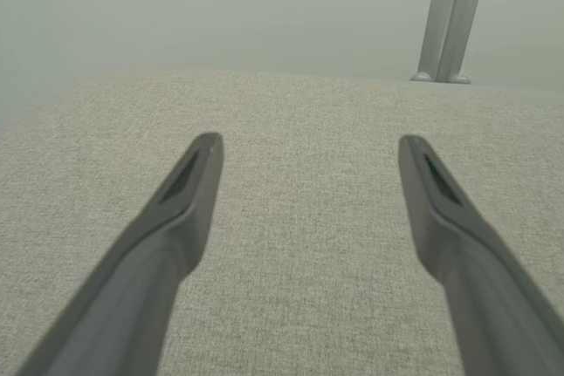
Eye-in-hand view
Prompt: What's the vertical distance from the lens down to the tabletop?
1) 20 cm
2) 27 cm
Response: 1

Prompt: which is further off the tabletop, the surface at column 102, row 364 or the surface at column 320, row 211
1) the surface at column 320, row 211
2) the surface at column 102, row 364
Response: 2

